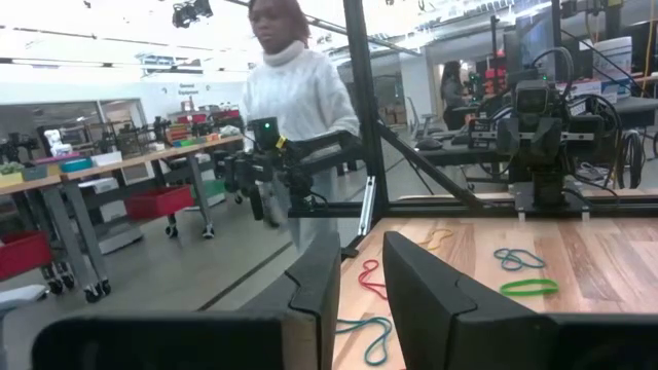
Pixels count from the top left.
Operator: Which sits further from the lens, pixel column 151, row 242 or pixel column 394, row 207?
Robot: pixel column 151, row 242
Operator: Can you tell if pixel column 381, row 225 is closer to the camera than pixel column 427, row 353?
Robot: no
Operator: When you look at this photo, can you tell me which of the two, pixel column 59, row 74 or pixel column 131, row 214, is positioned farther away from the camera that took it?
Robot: pixel column 59, row 74
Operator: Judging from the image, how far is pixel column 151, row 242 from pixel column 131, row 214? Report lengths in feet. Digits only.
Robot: 2.6
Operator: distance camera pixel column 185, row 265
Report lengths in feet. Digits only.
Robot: 9.8
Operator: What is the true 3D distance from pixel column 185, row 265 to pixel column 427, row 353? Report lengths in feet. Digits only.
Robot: 10.7
